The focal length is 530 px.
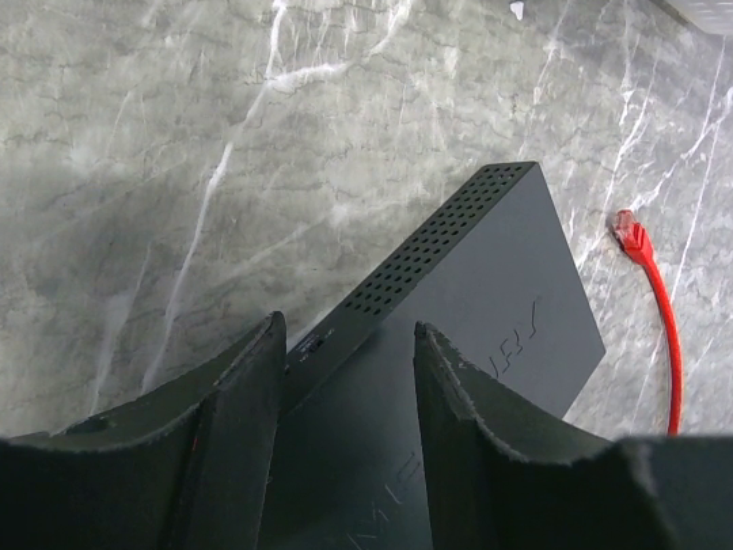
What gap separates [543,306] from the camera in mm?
206

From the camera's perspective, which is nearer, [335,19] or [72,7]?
[72,7]

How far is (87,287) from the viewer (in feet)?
0.425

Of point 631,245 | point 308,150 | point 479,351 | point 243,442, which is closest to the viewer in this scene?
point 243,442

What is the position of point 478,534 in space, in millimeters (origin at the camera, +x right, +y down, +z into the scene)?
(14, 32, 65)

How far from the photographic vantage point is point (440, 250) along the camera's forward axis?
177 millimetres

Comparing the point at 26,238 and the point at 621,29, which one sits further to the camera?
the point at 621,29

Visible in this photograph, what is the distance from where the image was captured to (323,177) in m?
0.167

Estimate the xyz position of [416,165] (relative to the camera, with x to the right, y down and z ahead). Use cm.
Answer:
(1.8, -3.9, 19.0)

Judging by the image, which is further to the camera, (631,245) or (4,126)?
(631,245)

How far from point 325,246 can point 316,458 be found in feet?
0.210

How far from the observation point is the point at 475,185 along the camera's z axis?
201mm

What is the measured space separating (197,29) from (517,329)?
5.66 inches

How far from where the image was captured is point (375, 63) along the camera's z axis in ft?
0.571

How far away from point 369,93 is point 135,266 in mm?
92

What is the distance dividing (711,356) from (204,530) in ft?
1.356

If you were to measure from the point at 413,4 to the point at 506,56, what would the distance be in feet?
0.171

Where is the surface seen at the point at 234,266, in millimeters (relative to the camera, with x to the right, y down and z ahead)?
(-38, -2, 152)

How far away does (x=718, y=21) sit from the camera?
277 mm

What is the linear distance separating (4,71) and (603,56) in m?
0.249

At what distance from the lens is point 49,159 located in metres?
0.122

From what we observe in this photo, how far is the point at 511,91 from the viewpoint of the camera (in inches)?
8.53

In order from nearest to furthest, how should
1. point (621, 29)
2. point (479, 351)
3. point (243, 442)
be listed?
point (243, 442) → point (479, 351) → point (621, 29)
